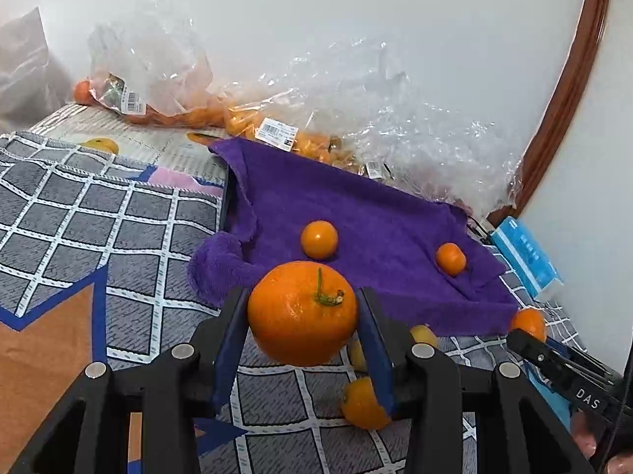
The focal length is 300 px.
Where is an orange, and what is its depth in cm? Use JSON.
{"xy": [302, 313], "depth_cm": 9.8}
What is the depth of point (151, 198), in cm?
23.8
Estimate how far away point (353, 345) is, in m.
0.19
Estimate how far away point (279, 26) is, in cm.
42.2
